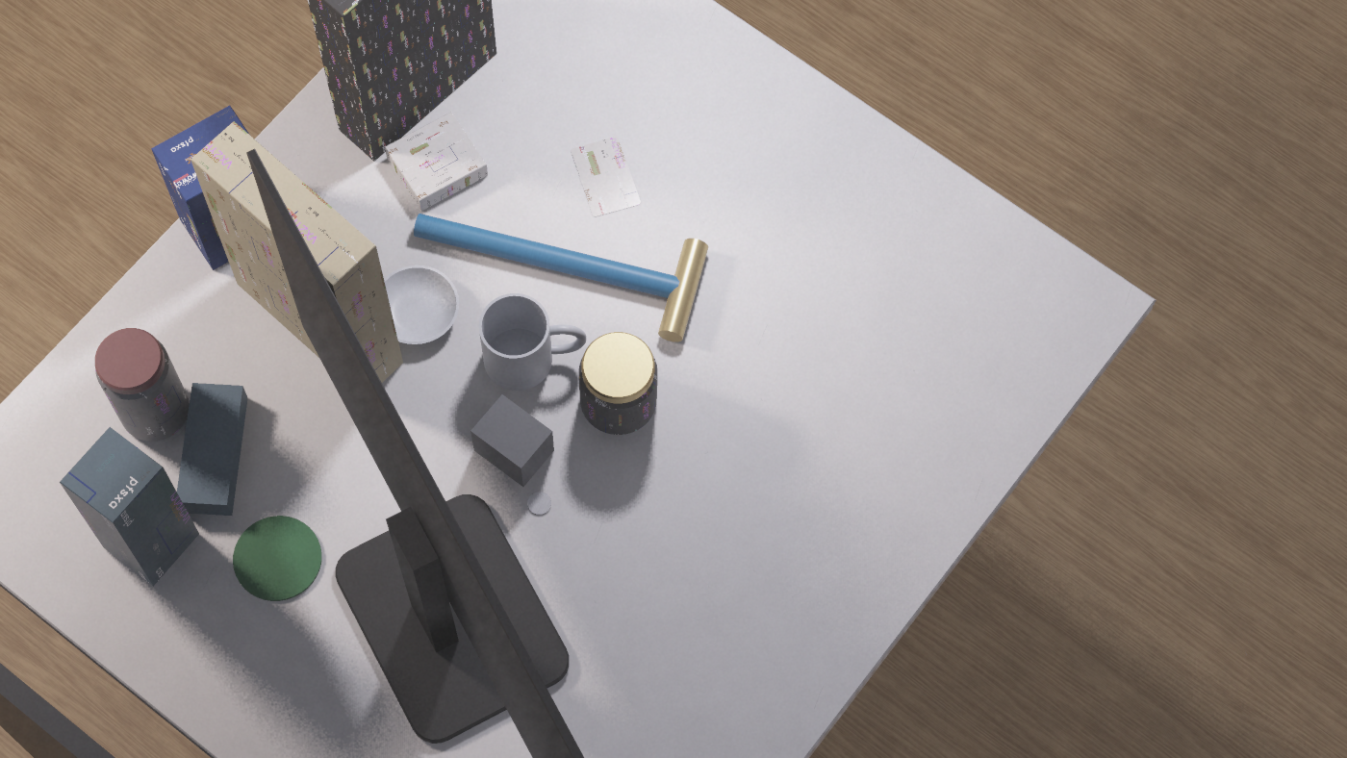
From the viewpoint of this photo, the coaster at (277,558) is 234 centimetres away.
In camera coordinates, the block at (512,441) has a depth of 234 centimetres.
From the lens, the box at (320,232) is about 217 centimetres away.
